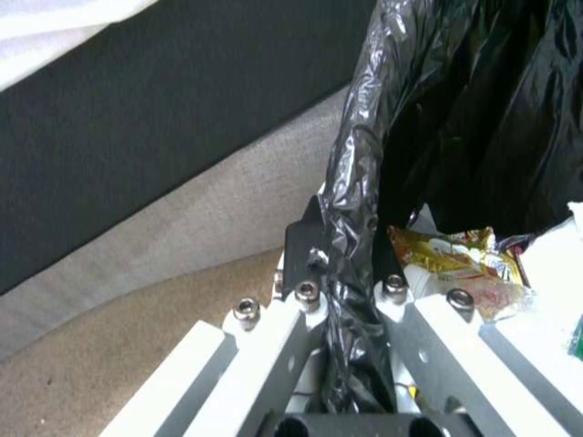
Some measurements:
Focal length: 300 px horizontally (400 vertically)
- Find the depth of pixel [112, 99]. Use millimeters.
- 224 mm.
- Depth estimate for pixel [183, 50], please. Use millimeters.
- 221 mm.
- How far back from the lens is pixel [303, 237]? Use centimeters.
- 12.5 cm.
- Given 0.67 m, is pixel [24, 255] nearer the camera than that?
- Yes.
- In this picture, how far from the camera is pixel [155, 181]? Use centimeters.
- 27.8 cm.
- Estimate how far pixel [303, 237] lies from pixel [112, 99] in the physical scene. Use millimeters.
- 189 mm.
